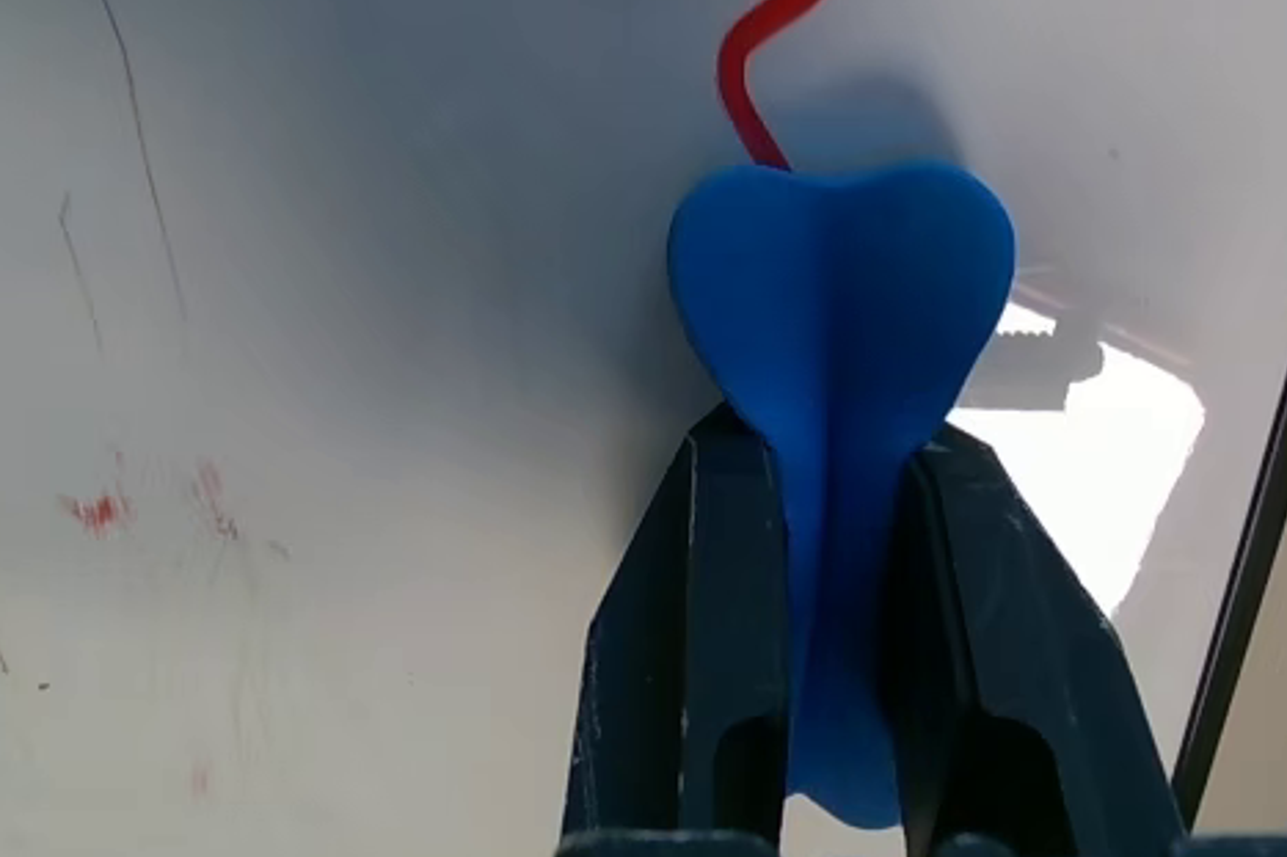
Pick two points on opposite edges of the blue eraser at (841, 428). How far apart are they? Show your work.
Physical size ~ 6.7 cm
Edges: (841, 177), (841, 819)
Size in pixels = 819 - 177 = 642 px
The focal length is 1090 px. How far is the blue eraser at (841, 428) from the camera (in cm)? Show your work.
Distance from the camera = focal length * physical size / size in pixels = 1090 * 6.7 / 642 = 11.4 cm
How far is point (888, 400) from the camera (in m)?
0.11
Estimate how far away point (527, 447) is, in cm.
14.2
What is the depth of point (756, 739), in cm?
7.7
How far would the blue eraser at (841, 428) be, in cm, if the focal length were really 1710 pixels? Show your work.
Distance from the camera = focal length * physical size / size in pixels = 1710 * 6.7 / 642 = 17.8 cm
